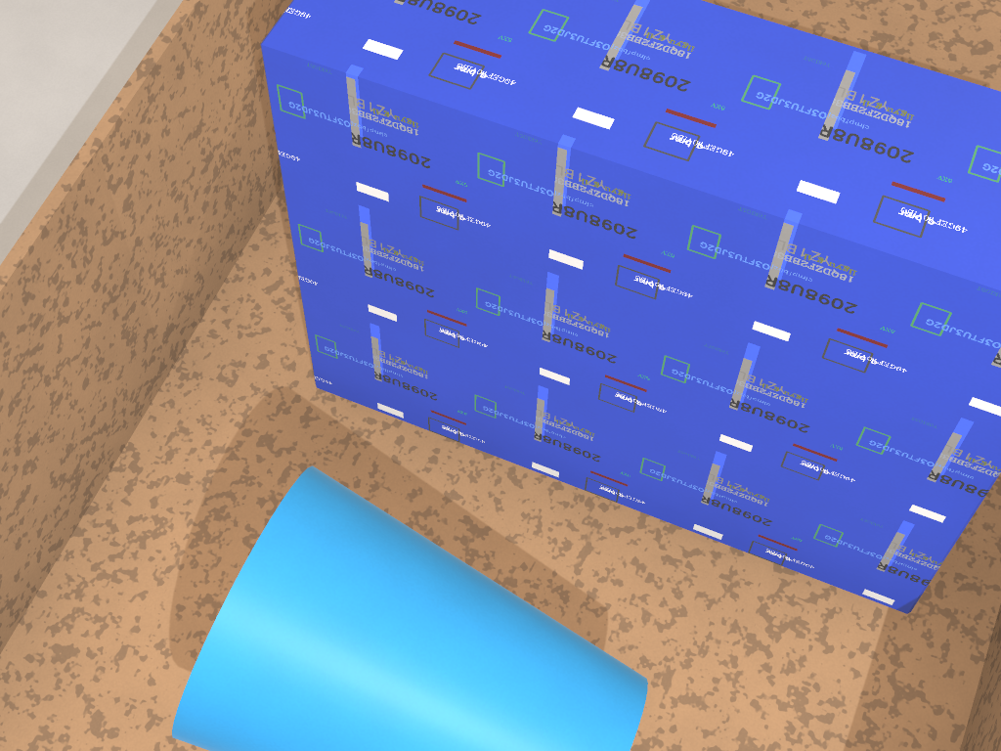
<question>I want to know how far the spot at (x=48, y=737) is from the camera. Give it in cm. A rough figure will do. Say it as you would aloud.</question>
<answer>forty-five centimetres</answer>
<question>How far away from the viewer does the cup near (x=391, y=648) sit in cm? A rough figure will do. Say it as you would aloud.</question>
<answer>thirty-six centimetres</answer>
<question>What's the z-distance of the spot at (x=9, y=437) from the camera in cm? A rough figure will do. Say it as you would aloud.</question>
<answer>forty-two centimetres</answer>
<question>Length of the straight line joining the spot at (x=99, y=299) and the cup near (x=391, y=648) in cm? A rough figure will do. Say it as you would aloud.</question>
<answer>fifteen centimetres</answer>
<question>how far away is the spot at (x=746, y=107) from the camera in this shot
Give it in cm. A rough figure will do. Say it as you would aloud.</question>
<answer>thirty-five centimetres</answer>
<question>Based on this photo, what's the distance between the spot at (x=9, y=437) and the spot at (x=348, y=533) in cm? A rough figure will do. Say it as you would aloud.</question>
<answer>eleven centimetres</answer>
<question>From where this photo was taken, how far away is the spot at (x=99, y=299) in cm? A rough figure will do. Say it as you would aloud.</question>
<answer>forty-four centimetres</answer>
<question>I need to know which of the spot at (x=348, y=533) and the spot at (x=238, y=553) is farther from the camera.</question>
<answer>the spot at (x=238, y=553)</answer>
